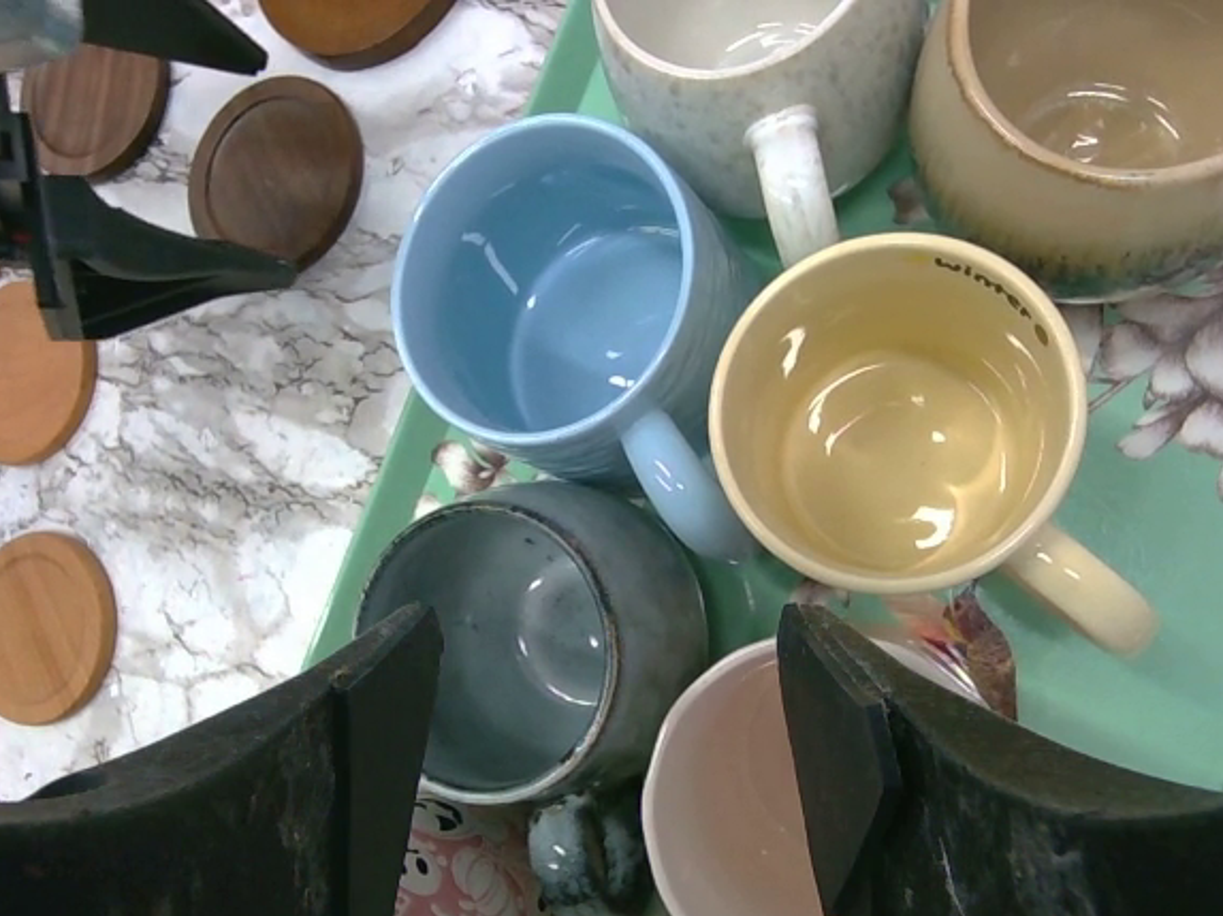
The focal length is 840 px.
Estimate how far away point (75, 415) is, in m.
0.392
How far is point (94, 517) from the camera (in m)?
0.390
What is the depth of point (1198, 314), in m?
0.254
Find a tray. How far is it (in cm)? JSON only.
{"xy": [1219, 705], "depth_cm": 24.6}
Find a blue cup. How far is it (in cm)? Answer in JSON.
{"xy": [568, 293], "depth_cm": 30.5}
